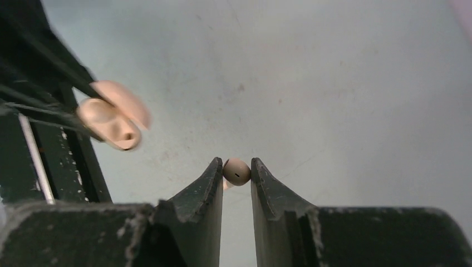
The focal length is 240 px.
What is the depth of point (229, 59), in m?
0.422
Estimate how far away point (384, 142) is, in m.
0.417
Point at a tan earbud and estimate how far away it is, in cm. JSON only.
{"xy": [236, 171], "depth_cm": 14.2}
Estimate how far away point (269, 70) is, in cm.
42.3
